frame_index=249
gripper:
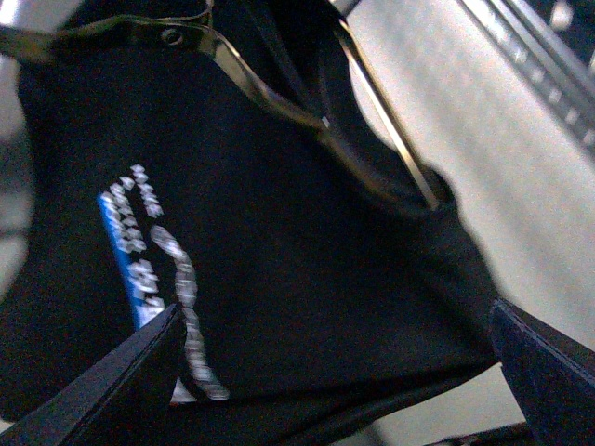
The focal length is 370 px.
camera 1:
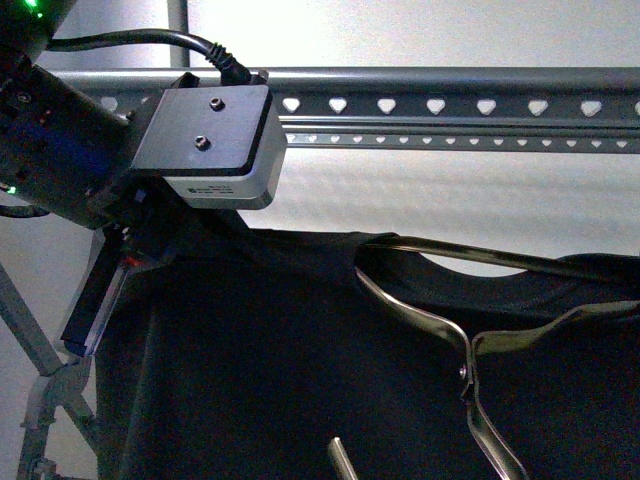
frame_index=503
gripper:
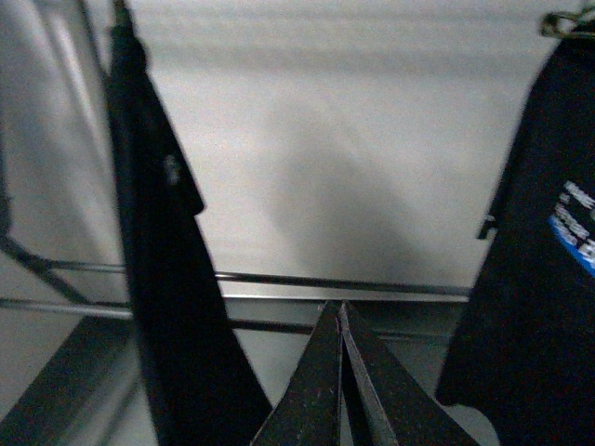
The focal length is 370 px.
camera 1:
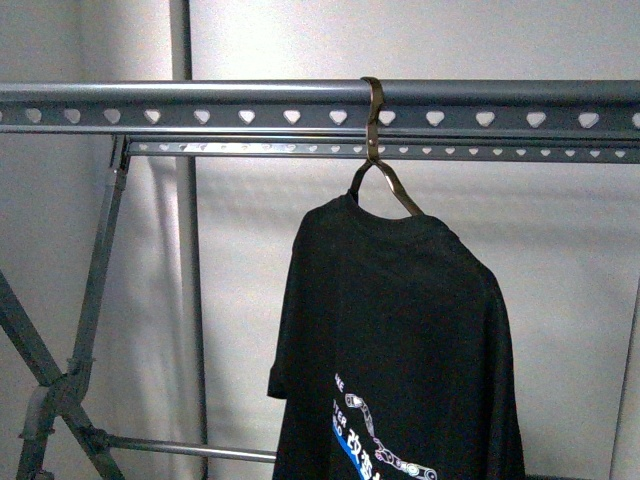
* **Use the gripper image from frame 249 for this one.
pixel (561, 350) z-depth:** 0.077 m
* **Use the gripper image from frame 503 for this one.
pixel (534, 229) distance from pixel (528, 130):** 0.142 m
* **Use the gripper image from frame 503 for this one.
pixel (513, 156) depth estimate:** 0.542 m
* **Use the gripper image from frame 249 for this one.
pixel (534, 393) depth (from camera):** 0.085 m
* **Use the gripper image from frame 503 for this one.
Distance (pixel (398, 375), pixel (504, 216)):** 0.598 m
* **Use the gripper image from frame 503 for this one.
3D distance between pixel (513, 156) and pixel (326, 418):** 0.590 m
